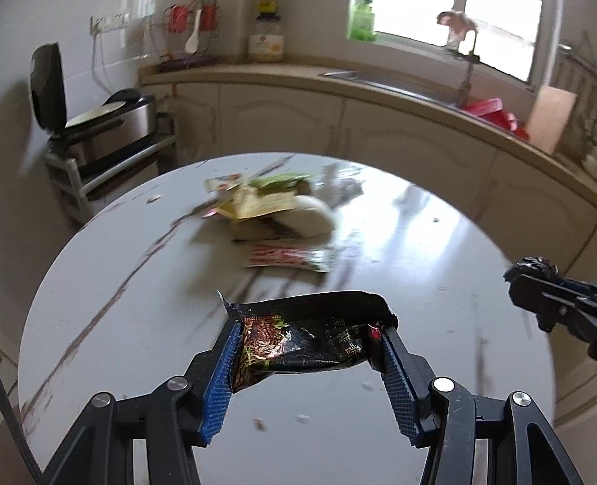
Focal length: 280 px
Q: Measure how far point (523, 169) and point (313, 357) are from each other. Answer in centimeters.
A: 88.0 cm
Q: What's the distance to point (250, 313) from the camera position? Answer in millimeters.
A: 126 mm
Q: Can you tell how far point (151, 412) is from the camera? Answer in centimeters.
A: 6.2 cm
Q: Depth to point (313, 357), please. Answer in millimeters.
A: 110 mm
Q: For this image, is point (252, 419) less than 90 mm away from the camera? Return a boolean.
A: false
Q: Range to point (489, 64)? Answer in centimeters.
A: 98.1 cm
